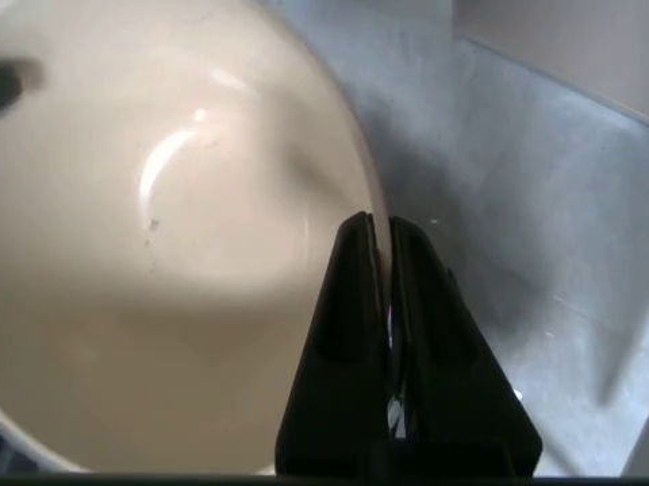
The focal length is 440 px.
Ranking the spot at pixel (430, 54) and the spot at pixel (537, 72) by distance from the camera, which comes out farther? the spot at pixel (430, 54)
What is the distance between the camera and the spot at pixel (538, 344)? approx. 65 centimeters
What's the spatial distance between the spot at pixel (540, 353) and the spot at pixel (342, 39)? approx. 58 centimeters
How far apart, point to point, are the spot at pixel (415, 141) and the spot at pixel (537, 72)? approx. 21 centimeters
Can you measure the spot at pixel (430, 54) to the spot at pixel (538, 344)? approx. 47 centimeters
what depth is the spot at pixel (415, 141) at approx. 68 centimeters
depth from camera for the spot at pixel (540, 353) approx. 66 centimeters
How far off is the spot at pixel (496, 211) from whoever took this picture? approx. 65 centimeters
